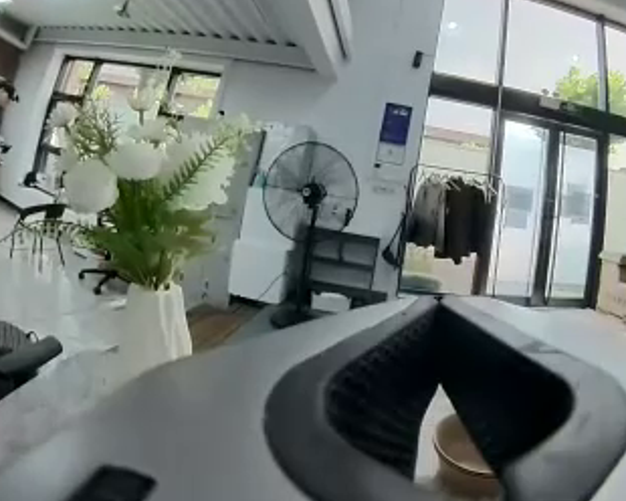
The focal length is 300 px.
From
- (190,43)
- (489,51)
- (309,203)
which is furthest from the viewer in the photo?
(190,43)

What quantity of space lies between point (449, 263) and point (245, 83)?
3173 millimetres

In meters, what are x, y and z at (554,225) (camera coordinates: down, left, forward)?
(-0.133, -2.891, 3.002)

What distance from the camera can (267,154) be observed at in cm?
308.8

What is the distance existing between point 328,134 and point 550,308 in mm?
3426

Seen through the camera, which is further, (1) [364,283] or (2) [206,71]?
(2) [206,71]

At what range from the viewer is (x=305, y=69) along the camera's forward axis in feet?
10.38

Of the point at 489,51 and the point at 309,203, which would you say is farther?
the point at 489,51

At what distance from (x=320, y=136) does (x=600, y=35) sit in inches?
175.52

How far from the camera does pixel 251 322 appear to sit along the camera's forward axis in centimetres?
260.5

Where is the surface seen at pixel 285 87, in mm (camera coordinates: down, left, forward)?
(-1773, 404, 3238)

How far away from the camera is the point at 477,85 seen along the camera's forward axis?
9.535ft

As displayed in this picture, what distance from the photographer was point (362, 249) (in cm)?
309.7

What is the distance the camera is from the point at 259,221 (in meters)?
3.00

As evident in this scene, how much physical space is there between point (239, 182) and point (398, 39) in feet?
7.84

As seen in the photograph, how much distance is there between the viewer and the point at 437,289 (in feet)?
11.28

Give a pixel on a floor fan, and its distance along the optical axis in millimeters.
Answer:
(311, 192), 2475 millimeters

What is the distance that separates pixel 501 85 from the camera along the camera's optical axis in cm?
282.6

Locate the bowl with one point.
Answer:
(467, 447)
